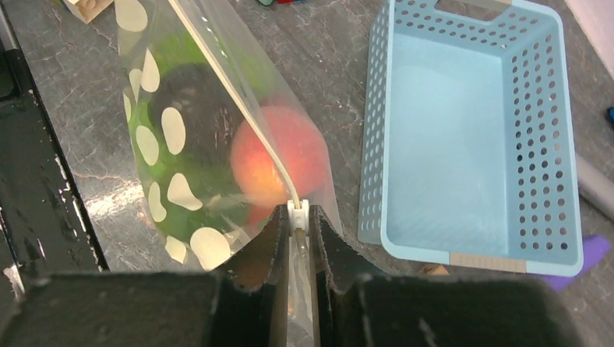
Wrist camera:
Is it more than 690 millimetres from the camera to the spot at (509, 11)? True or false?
False.

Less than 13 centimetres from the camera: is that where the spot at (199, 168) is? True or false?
False.

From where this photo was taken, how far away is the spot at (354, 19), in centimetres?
Roughly 42.4 centimetres.

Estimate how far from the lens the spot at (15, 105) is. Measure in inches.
Roughly 12.6 inches.

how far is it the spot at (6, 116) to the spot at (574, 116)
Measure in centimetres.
Roughly 67.6 centimetres.

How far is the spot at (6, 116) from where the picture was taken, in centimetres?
Roughly 31.7 centimetres.

